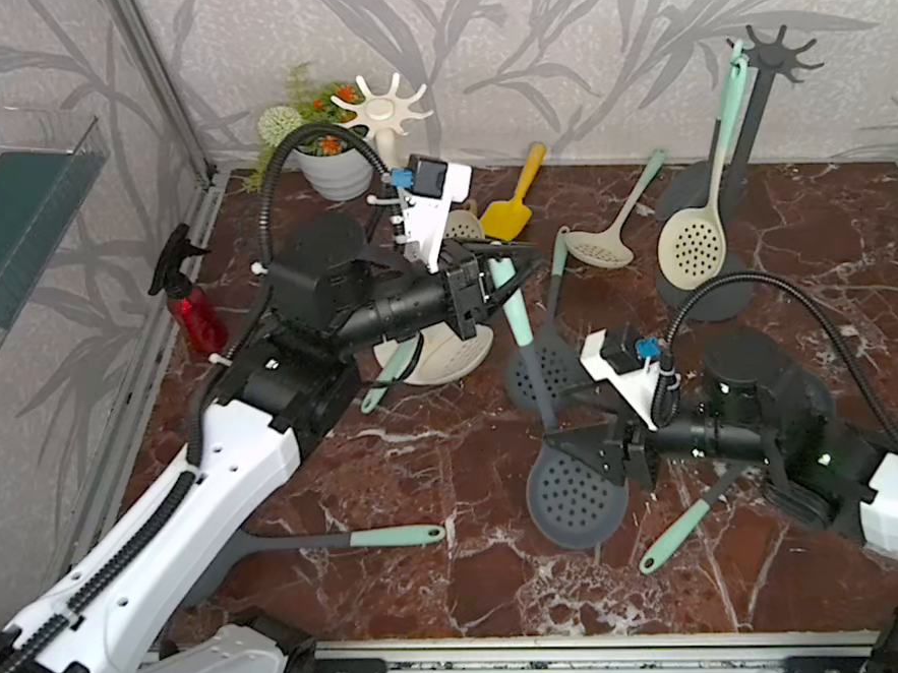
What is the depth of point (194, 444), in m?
0.497
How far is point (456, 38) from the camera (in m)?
1.090
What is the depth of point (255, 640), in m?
0.641
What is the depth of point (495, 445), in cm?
92.7
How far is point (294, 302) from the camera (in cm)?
53.4
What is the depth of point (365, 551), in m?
0.847
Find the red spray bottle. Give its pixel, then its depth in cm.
(188, 301), 94.6 cm
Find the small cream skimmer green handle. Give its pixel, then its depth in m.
(607, 247), 1.109 m
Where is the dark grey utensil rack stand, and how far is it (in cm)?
(724, 295), 62.8 cm
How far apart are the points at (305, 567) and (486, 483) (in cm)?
22.1
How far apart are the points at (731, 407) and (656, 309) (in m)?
0.465
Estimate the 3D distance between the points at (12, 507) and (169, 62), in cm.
61.9
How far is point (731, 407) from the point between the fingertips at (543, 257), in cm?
20.1
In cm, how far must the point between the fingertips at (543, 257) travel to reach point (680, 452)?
20.5
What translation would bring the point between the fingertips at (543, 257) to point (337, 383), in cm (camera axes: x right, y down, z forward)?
-15.4, 8.9, -11.4
